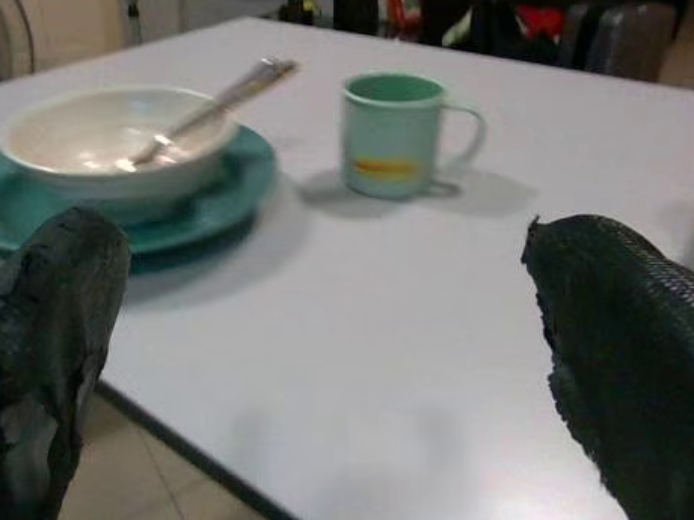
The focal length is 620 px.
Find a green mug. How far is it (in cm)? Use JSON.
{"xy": [394, 110], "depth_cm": 43.0}
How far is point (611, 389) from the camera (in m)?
0.078
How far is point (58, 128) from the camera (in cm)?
45.3
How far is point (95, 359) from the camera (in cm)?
8.5
